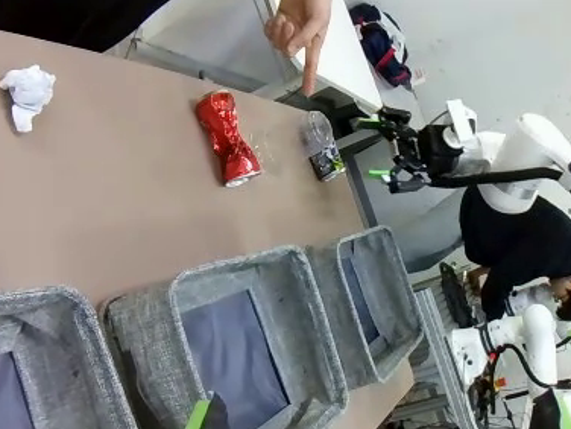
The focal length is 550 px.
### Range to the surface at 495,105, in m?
3.282 metres, roughly.

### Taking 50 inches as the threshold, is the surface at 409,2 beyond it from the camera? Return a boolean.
true

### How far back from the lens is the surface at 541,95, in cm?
The surface at 541,95 sits about 314.9 centimetres away.

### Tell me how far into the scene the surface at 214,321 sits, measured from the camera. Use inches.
The surface at 214,321 sits about 24.2 inches away.

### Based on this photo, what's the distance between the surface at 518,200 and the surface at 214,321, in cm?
Approximately 58.6 centimetres.

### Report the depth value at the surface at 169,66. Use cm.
Close to 262.7 centimetres.

